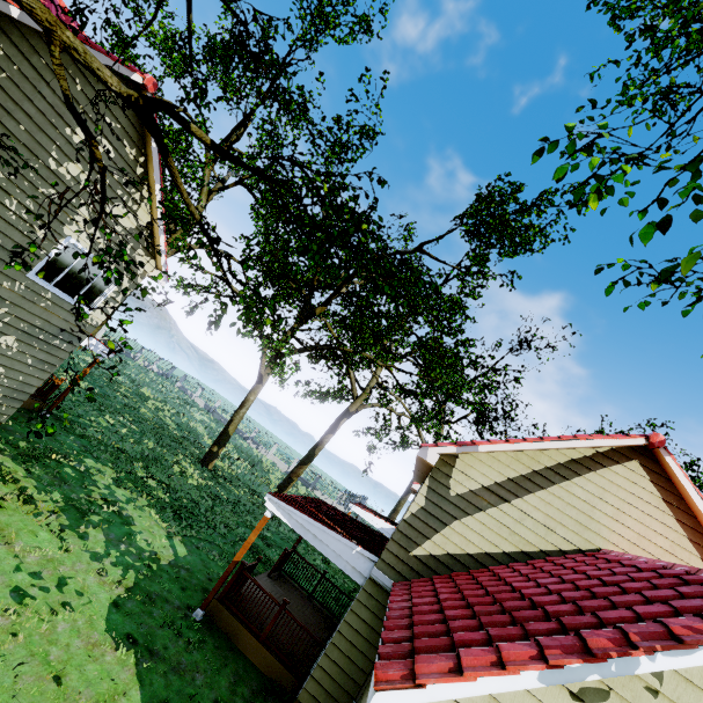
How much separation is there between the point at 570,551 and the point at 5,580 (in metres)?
11.1

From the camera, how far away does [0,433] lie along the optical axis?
10866 millimetres

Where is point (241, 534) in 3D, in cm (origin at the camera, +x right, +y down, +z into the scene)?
(-468, 784, 1597)

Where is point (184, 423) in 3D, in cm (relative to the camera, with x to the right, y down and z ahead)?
(-1303, 565, 2936)

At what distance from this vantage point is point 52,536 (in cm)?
833

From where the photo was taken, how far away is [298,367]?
17230 millimetres

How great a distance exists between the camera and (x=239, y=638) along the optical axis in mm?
9029

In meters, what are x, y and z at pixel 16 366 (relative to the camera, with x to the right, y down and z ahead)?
(-9.01, 0.41, 10.20)

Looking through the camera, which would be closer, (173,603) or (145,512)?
(173,603)

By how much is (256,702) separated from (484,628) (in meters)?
5.79

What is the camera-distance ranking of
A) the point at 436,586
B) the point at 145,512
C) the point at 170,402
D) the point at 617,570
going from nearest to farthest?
1. the point at 617,570
2. the point at 436,586
3. the point at 145,512
4. the point at 170,402

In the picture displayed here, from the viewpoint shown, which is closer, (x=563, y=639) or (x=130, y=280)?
(x=563, y=639)

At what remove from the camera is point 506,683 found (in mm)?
3553

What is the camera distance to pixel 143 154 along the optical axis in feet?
33.3

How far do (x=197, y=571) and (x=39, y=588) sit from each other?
4746 millimetres

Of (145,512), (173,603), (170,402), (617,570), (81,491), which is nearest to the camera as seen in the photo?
(617,570)

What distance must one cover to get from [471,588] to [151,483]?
12819 mm

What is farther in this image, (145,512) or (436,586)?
(145,512)

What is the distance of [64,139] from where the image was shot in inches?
338

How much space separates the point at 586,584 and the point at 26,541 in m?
10.5

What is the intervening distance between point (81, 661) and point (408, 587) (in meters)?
5.79

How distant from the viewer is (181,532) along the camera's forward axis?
40.5ft

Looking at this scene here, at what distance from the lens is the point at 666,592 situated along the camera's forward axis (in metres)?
4.66
